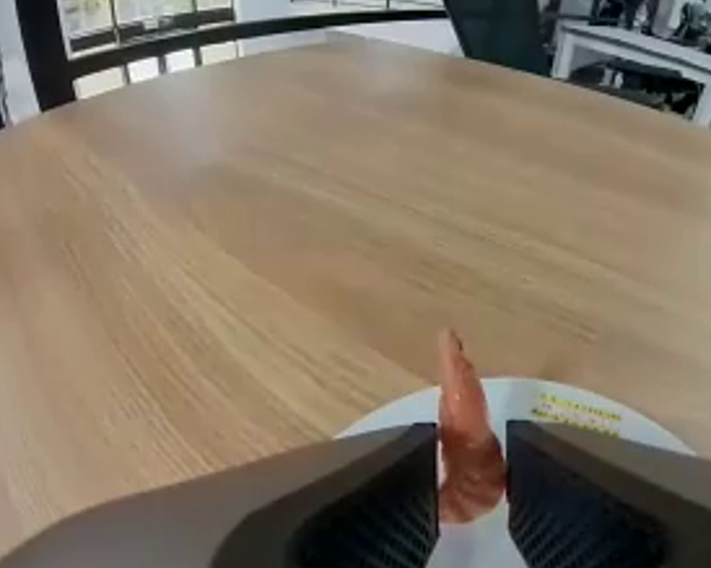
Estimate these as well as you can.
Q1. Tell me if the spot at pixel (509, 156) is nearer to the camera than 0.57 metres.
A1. Yep

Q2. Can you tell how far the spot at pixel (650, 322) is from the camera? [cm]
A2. About 16.0 centimetres

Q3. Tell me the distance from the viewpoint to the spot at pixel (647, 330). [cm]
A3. About 15.7 centimetres

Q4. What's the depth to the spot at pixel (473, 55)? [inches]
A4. About 32.9 inches

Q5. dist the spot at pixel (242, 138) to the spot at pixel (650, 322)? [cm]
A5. About 33.8 centimetres

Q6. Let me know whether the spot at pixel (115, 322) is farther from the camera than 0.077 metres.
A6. Yep

